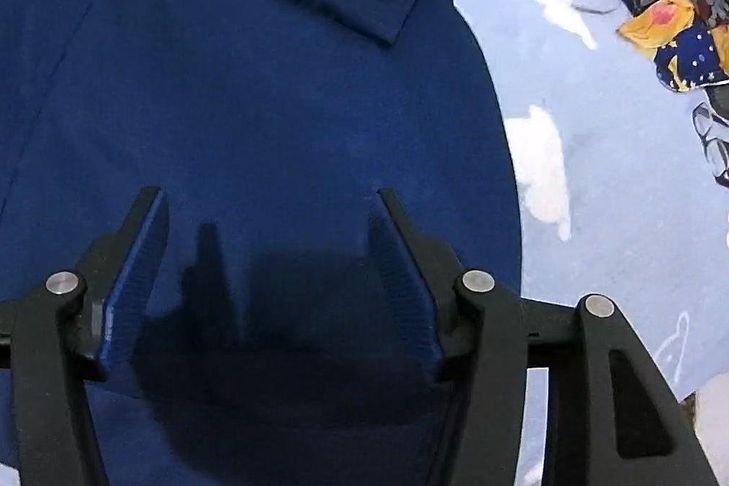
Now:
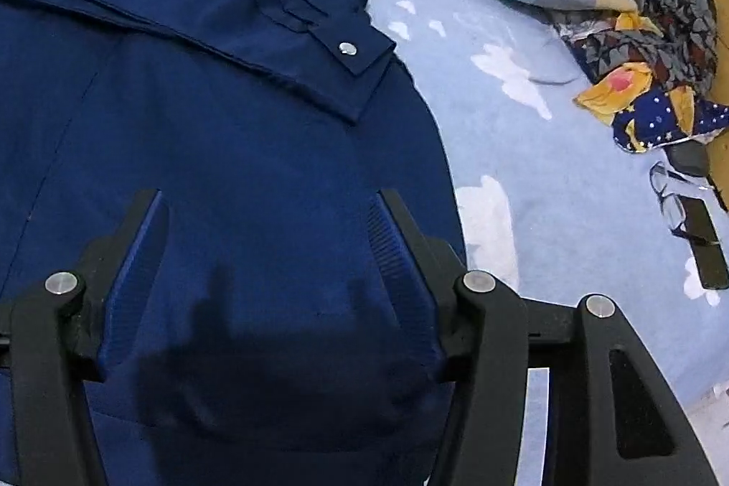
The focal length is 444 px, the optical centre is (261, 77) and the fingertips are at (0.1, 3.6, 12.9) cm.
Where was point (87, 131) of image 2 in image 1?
[86, 62]
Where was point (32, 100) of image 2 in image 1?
[25, 34]
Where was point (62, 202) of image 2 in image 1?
[58, 143]
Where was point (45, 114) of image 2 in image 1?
[39, 48]
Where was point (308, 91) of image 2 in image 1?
[337, 9]
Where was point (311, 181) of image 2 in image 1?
[342, 107]
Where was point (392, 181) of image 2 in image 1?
[432, 107]
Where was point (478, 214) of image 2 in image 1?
[528, 149]
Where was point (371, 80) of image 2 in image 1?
out of view
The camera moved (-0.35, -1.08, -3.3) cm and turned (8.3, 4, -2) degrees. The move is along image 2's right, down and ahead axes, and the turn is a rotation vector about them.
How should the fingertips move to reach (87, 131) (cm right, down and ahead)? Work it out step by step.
In image 1: (86, 62)
Lens distortion: small
Corrected for the turn = (86, 62) rotated by (-8.3, -4, 2) degrees = (48, 120)
Shift in x = 48 - 87 = -39 px
Pixels from centre = 48 - 261 = -213 px
Depth = (focal length × move right - pixels from centre × move ahead) / shift = (444 × (-0.35) - (-213) × (-3.3)) / (-39) = (-155.4 - 702.9) / (-39) = -858.3 / (-39) = 22.0 cm
Right of the camera ≈ -9.2 cm
Down from the camera ≈ 2.9 cm
From the fingertips = (right, down, depth) - fingertips = (-9.2, 2.9, 22.0) - (0.1, 3.6, 12.9) = (-9.3, -0.7, 9.1) cm
Would the fingertips close on that exact spot? no
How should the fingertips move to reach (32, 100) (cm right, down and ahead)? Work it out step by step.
In image 1: (25, 34)
Lens distortion: large, but it mostly cancels out here
Corrected for the turn = (25, 34) rotated by (-8.3, -4, 2) degrees = (-14, 89)
Shift in x = -14 - 32 = -46 px
Pixels from centre = -14 - 261 = -275 px
Depth = (focal length × move right - pixels from centre × move ahead) / shift = (444 × (-0.35) - (-275) × (-3.3)) / (-46) = (-155.4 - 907.5) / (-46) = -1062.9 / (-46) = 23.1 cm
Right of the camera ≈ -13.3 cm
Down from the camera ≈ 1.4 cm
From the fingertips = (right, down, depth) - fingertips = (-13.3, 1.4, 23.1) - (0.1, 3.6, 12.9) = (-13.4, -2.2, 10.2) cm
Would the fingertips close on that exact spot? no
